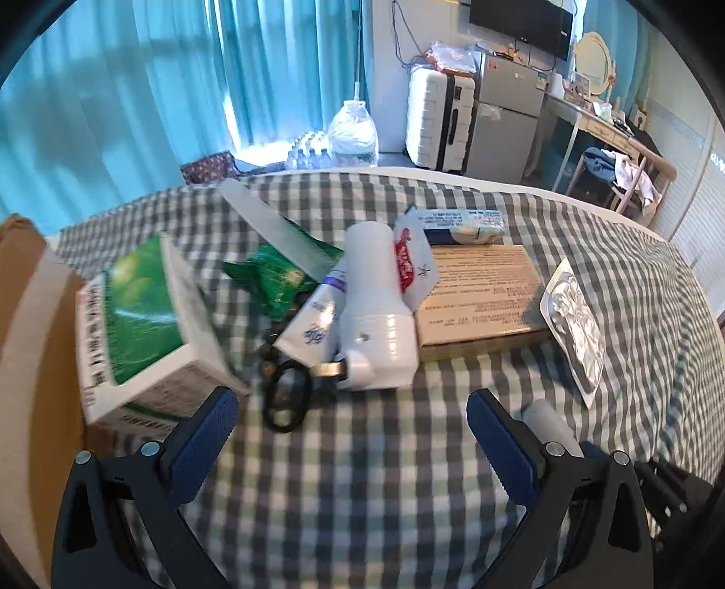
Which is closest to the camera between the spot at pixel (194,347) and the spot at pixel (492,144)? spot at pixel (194,347)
Compare the spot at pixel (374,70) with the spot at pixel (310,540): which one is closer to the camera? spot at pixel (310,540)
What's the depth to the spot at pixel (147,160) in inches? Digits only. 29
What's the camera depth reading for the spot at pixel (216,425) in inches? Digits only. 3
If you stretched a string from the spot at pixel (194,347) straight to the spot at pixel (147,160), how long would it be in inches? Digits only. 45
How far off is the spot at pixel (345,363) from whoever took this picture in inches? Digits only. 5
How far apart, point to point, are the spot at pixel (345,363) and the spot at pixel (216,425) in inches? Digits only. 3
